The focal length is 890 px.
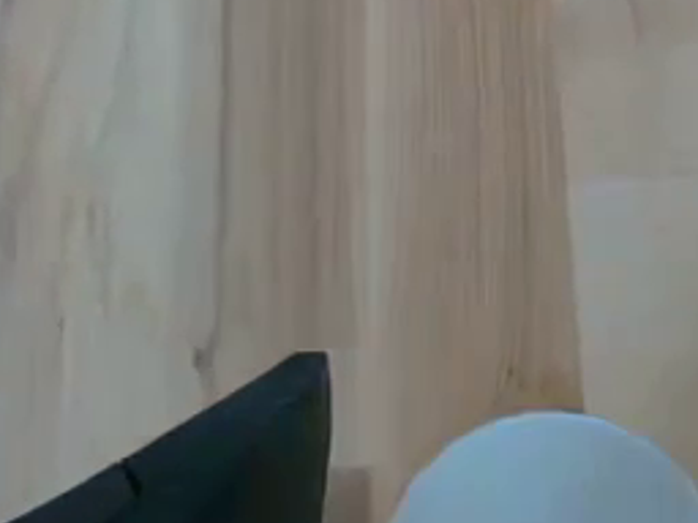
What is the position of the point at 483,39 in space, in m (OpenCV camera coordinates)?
(0.032, -0.052, 0.202)

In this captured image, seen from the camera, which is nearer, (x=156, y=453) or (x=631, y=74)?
(x=156, y=453)

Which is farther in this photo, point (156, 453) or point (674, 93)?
point (674, 93)

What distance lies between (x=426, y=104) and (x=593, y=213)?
45 mm

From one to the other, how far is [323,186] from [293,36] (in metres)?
0.038

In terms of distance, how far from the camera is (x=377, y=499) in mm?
179

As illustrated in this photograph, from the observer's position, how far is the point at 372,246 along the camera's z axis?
192 millimetres

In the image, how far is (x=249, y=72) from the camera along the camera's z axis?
0.207 m

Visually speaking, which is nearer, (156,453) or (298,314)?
(156,453)

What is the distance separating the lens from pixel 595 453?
0.366ft

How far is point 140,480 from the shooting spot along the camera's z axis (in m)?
0.074

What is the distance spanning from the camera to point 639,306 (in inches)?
7.12

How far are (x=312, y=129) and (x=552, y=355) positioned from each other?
7.3cm

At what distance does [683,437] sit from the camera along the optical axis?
0.566 feet

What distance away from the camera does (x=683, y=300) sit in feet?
0.589

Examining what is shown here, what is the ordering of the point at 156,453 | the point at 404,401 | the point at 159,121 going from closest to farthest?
the point at 156,453
the point at 404,401
the point at 159,121

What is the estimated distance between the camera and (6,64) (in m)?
0.216

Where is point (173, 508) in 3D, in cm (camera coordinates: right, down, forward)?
(-1.3, 1.9, 7.0)

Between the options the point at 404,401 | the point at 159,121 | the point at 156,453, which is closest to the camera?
the point at 156,453

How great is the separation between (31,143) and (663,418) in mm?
152

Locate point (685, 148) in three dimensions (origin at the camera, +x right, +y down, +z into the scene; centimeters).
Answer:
(7.5, -2.5, 18.8)

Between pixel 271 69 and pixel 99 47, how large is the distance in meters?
0.041

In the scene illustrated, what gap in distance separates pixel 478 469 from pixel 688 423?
7.9 cm
